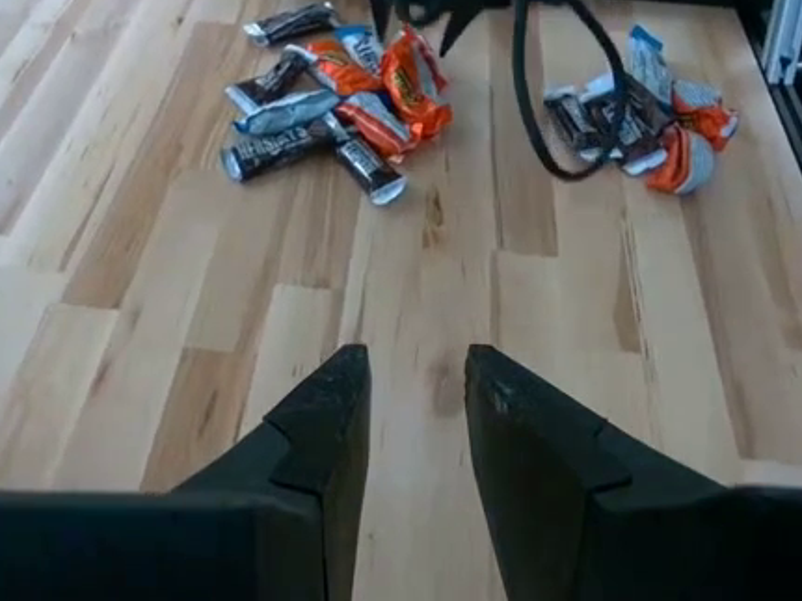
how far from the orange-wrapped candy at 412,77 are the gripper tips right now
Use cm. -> 38.0 centimetres
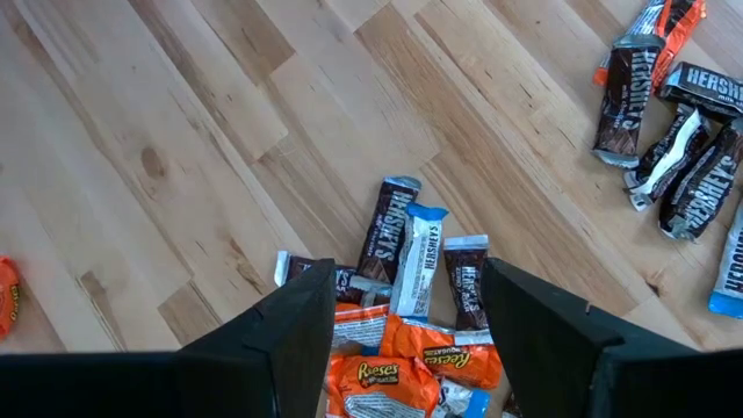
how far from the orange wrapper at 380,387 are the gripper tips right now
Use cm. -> 17.4 centimetres
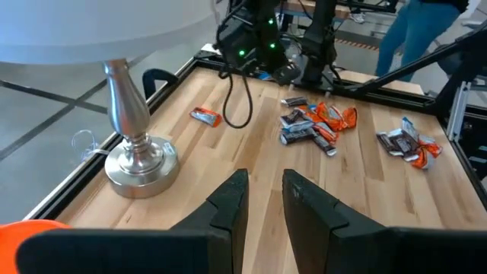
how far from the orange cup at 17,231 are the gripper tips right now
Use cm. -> 31.1 centimetres
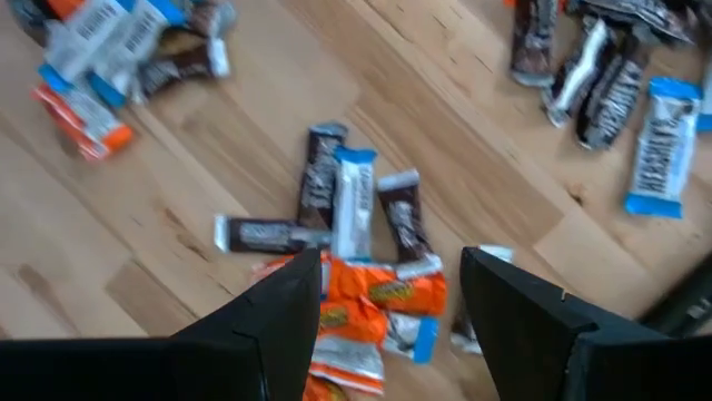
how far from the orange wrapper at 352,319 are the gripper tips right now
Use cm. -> 14.9 centimetres
